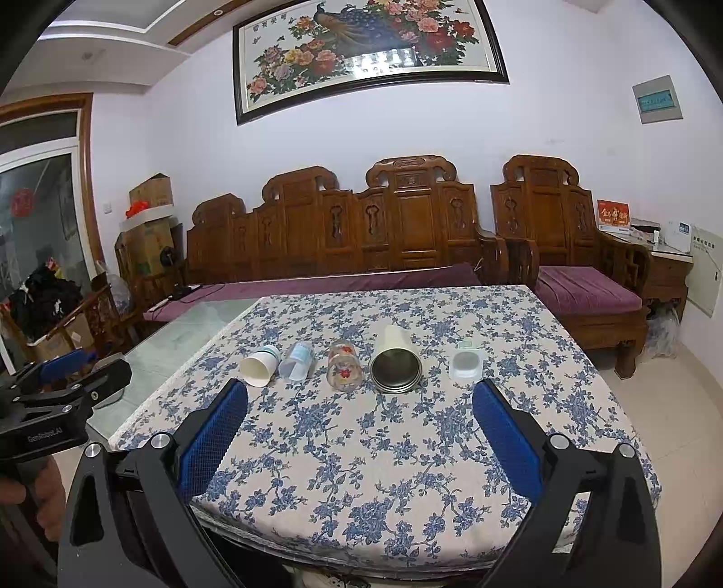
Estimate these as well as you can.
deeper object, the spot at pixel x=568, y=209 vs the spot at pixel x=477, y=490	The spot at pixel x=568, y=209
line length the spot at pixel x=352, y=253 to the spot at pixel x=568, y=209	136 centimetres
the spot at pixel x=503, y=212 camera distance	138 centimetres
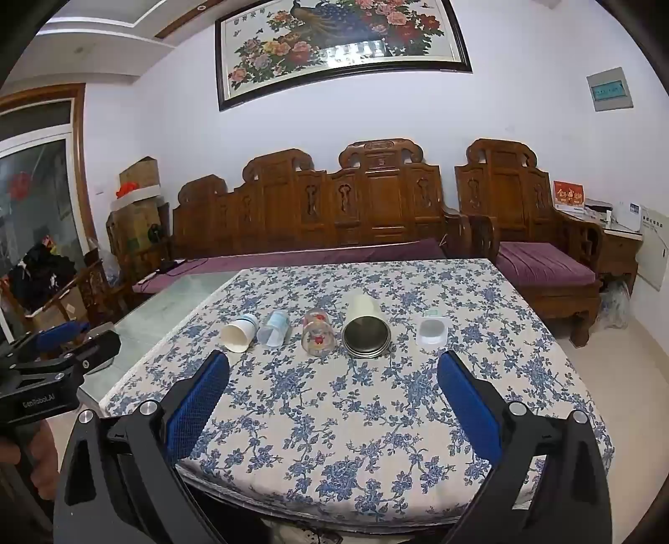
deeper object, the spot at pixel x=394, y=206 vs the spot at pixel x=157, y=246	The spot at pixel x=157, y=246
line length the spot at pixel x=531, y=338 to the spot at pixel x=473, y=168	129 centimetres
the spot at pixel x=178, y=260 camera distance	185 centimetres
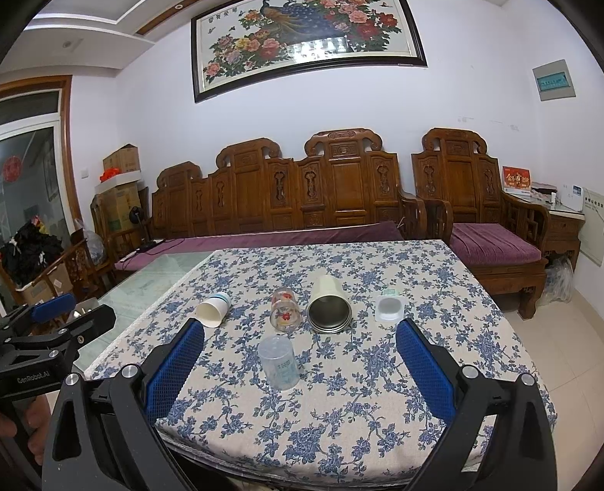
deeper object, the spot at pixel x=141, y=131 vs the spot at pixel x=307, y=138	The spot at pixel x=141, y=131
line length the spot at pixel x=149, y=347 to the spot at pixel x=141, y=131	231 centimetres
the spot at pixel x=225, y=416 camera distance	29 centimetres
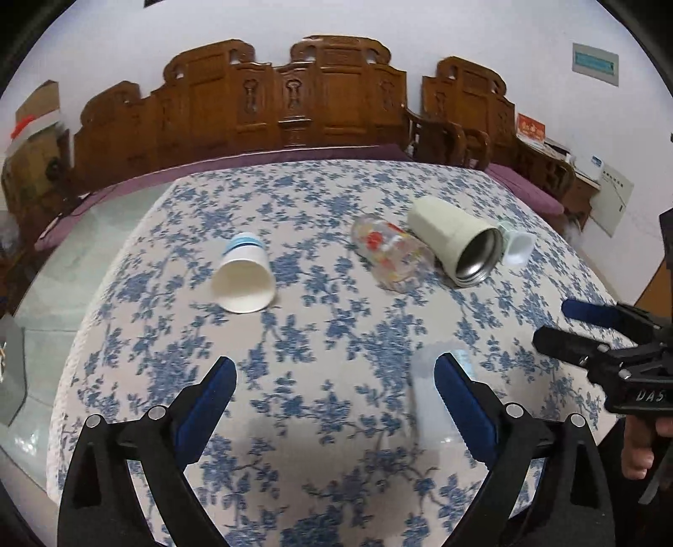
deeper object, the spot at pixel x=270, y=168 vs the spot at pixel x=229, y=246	The spot at pixel x=270, y=168
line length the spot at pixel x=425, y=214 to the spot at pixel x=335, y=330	21 centimetres
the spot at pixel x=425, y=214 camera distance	34 centimetres
